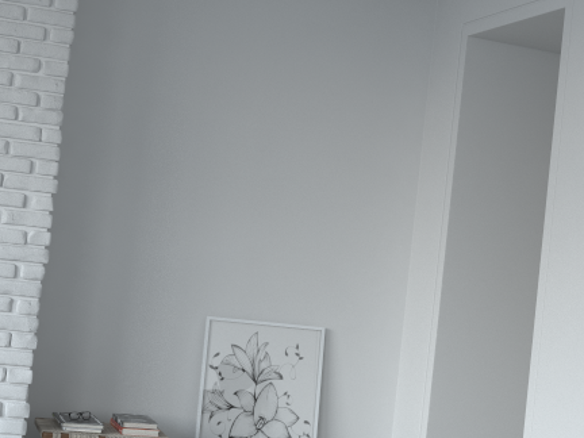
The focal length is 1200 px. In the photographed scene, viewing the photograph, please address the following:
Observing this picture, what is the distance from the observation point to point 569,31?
515cm

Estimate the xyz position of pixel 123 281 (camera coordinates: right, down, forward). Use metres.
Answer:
(-0.85, 0.32, 6.00)

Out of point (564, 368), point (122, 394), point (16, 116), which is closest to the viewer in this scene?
point (564, 368)

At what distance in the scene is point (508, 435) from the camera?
621 centimetres

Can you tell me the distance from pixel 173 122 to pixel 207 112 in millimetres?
184

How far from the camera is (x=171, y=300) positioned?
6.08 m

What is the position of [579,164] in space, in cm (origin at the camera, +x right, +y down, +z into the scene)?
(116, -23, 497)

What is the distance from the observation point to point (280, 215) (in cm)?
624

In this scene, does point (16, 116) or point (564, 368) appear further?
point (16, 116)

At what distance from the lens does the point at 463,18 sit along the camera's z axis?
6166 mm

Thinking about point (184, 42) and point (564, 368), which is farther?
point (184, 42)

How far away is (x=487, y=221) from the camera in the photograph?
6.16m

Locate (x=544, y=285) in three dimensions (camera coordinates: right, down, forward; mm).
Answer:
(1054, 278, 5140)

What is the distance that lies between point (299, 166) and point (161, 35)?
3.25 ft

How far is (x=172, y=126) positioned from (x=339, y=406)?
1.71 metres

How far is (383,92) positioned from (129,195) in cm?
147

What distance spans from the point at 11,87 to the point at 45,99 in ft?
0.52

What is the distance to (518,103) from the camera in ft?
20.3

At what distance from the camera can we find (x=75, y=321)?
5.93 metres

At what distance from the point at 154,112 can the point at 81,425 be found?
1604 millimetres

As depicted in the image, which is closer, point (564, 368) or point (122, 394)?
point (564, 368)

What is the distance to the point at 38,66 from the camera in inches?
207

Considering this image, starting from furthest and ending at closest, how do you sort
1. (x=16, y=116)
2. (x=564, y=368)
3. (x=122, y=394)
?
(x=122, y=394) → (x=16, y=116) → (x=564, y=368)
